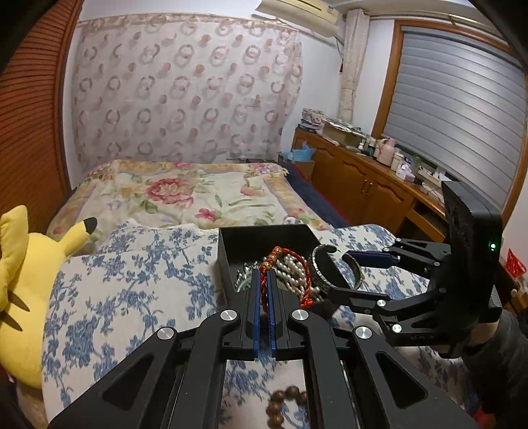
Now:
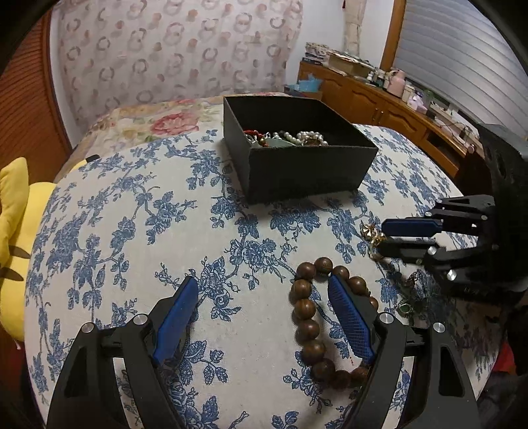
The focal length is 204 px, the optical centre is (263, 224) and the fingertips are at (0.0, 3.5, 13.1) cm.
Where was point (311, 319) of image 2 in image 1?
[280, 426]
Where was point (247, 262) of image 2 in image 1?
[236, 386]
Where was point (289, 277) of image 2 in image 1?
[266, 398]
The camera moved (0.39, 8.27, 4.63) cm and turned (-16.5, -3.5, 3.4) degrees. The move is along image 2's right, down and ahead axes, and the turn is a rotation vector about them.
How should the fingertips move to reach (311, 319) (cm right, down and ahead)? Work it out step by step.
Same point in image 1: (280, 426)
Lens distortion: too large to triangulate
Estimated depth ~ 11.5 cm
Right of the camera ~ 3.0 cm
Down from the camera ~ 5.9 cm
Offset = (right, down, depth) - fingertips = (3.0, 5.9, 11.5) - (0.0, 3.5, 13.1) = (3.0, 2.4, -1.6) cm
Between the fingers? no
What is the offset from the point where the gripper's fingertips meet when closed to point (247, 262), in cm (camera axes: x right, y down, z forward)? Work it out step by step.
Same point in image 1: (236, 386)
Lens distortion: too large to triangulate
Estimated depth ~ 14.3 cm
Right of the camera = (x - centre x) * depth / focal length = (247 - 263) * 14.3 / 204 = -1.1 cm
Down from the camera = (y - centre y) * depth / focal length = (262 - 224) * 14.3 / 204 = 2.7 cm
Offset = (right, down, depth) - fingertips = (-1.1, 2.7, 14.3) - (0.0, 3.5, 13.1) = (-1.1, -0.8, 1.2) cm
Between the fingers? maybe
